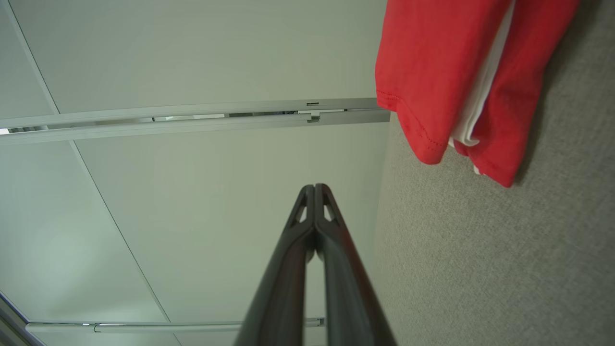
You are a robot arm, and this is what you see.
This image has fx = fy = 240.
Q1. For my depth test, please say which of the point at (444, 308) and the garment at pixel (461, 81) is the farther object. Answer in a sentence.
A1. Between the point at (444, 308) and the garment at pixel (461, 81), the greater distance from the camera belongs to the point at (444, 308).

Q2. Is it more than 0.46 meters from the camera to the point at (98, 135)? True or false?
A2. true

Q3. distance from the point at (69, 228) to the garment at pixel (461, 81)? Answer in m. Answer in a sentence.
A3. The distance from the point at (69, 228) to the garment at pixel (461, 81) is 1.179 meters.

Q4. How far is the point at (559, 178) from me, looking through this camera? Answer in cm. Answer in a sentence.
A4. The distance between the lens and the point at (559, 178) is 11.4 centimeters.

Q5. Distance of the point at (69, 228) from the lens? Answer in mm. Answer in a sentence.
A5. The distance between the lens and the point at (69, 228) is 808 millimeters.

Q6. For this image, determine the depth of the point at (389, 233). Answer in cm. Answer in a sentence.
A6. The point at (389, 233) sits 34.5 centimeters from the camera.

